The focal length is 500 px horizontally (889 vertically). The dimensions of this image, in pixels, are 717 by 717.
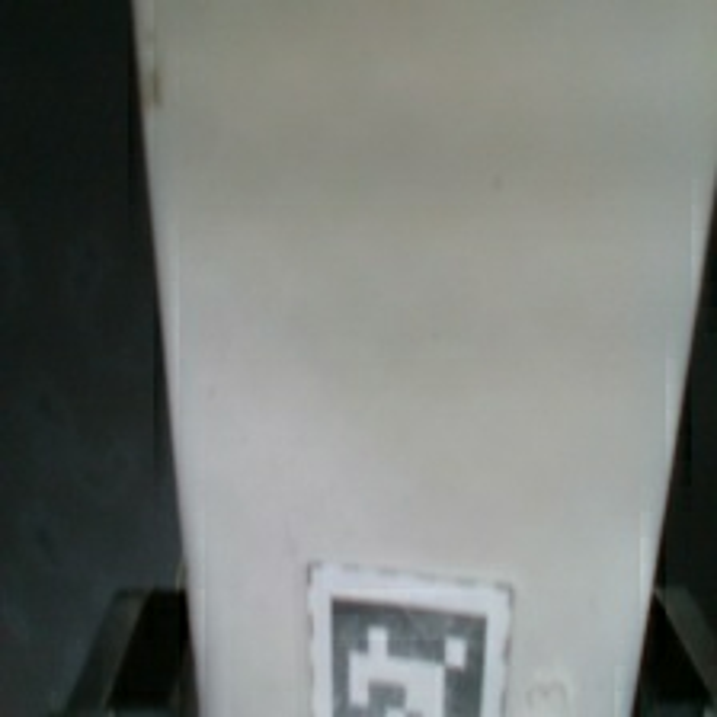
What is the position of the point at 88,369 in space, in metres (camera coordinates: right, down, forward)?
(-0.126, 0.004, 0.231)

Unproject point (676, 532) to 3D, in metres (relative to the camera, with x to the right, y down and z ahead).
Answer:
(0.169, 0.055, 0.273)

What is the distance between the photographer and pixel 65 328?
0.226 metres

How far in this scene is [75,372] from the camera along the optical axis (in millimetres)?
231

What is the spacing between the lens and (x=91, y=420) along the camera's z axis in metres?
0.236

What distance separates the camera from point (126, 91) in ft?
0.690

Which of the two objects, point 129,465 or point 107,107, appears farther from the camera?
point 129,465

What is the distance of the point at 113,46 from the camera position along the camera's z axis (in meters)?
0.207

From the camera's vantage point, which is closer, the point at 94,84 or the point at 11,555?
the point at 94,84

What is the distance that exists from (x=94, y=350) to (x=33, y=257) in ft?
0.106

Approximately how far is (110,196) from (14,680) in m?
0.155

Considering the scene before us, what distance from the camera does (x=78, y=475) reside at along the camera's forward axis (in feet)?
0.790

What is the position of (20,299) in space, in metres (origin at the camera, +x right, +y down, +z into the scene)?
(-0.150, -0.013, 0.221)

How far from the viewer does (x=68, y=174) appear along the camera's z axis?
0.214m

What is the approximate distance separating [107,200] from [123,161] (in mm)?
12

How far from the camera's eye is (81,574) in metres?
0.251

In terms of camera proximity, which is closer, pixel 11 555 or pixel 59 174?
pixel 59 174

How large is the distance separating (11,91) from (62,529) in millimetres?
115

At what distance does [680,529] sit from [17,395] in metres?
0.332

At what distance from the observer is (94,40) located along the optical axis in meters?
0.205

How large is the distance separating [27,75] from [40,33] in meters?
0.011
